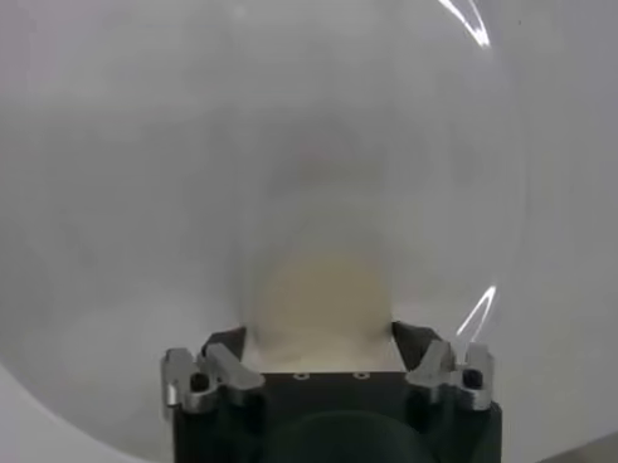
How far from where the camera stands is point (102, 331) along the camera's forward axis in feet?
0.671

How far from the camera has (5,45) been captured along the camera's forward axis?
0.606ft

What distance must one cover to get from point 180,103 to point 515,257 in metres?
0.243

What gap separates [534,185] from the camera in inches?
11.80

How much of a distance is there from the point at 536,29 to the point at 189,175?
10.41 inches

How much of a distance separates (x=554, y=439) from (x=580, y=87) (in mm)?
270

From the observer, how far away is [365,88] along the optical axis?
9.83 inches

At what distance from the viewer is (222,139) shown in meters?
0.222

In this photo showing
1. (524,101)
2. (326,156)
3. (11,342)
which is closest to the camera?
(11,342)

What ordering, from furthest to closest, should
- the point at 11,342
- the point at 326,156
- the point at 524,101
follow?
the point at 524,101 > the point at 326,156 > the point at 11,342

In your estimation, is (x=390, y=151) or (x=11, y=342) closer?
(x=11, y=342)

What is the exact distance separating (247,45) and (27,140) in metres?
0.119

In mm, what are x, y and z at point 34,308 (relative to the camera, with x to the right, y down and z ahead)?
(-131, 37, 194)

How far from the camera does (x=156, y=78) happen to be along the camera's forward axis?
0.689 ft

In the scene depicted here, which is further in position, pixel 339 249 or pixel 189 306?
pixel 339 249

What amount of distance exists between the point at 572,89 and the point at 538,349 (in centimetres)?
19.5

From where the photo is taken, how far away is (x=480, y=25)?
0.904ft

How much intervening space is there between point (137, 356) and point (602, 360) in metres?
0.351

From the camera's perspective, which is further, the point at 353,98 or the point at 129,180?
the point at 353,98

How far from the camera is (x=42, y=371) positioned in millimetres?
196

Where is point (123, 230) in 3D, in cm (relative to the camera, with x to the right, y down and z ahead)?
(-9.3, 0.0, 20.7)

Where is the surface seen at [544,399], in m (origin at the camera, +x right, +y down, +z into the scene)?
(0.178, 0.127, 0.312)

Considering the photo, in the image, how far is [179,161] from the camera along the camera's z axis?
0.215 metres
